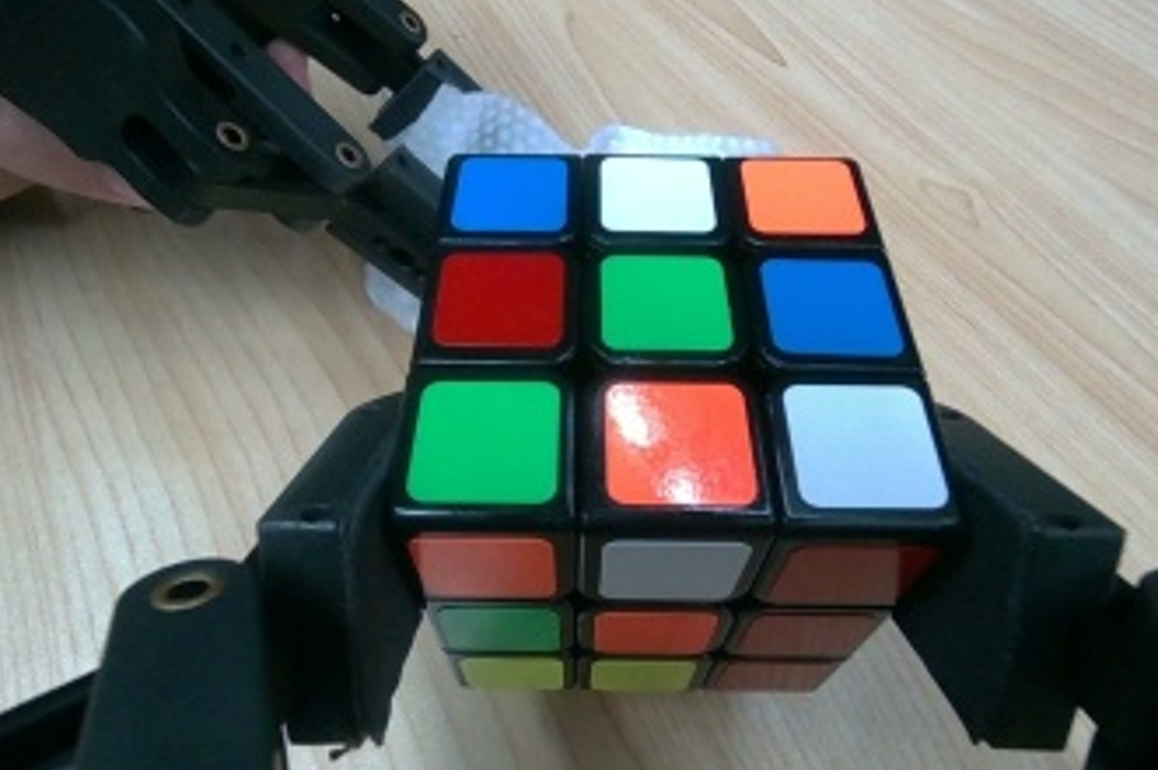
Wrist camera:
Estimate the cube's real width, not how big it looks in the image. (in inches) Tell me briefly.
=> 1.9 inches or so.
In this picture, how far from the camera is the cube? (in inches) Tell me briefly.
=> Roughly 2.8 inches.
